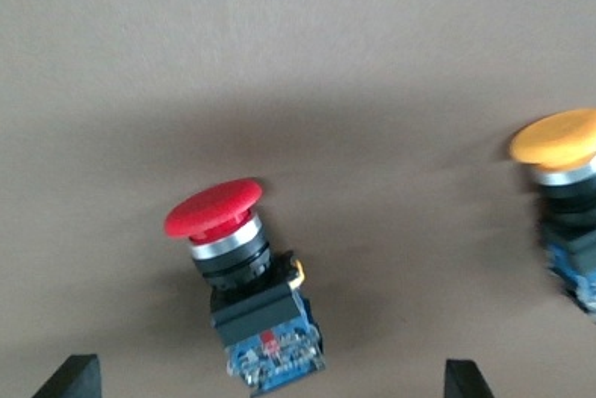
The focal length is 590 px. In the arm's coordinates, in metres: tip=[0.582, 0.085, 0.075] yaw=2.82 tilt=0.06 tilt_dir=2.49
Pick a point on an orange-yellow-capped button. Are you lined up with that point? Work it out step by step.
Orange-yellow-capped button: at (586, 212)
Going straight down, the gripper lands at: (278, 301)
Error right in the image ≈ 0.120 m
Error up in the image ≈ 0.030 m
Image right, in the arm's axes = (cos(yaw), sin(yaw)) = (cos(2.82), sin(2.82)) = (-0.949, 0.316)
Image up, in the arm's axes = (-sin(yaw), cos(yaw)) = (-0.316, -0.949)
Move = error right × image right + error up × image up = 0.120 × (-0.949, 0.316) + 0.030 × (-0.316, -0.949) = (-0.123, 0.009) m
Target = tip + move = (0.582, 0.085) + (-0.123, 0.009) = (0.459, 0.094) m
Distance to move = √((-0.123)² + 0.009²) = 0.123 m
Lined up (within 0.02 m)? 0.123 ≥ 0.02, so no
